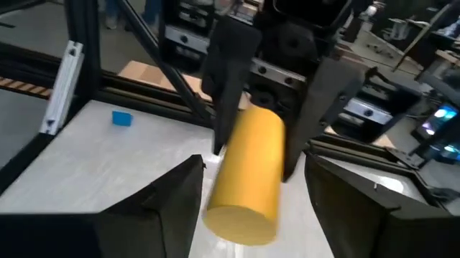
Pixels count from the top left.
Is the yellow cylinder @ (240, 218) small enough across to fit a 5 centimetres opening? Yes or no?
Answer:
Yes
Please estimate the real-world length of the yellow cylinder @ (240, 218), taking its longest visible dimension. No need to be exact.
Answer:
The longest measurement of the yellow cylinder @ (240, 218) is around 7 centimetres.
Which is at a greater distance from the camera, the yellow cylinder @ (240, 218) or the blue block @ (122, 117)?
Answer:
Looking at the yellow cylinder @ (240, 218) and the blue block @ (122, 117), the one further back is the blue block.
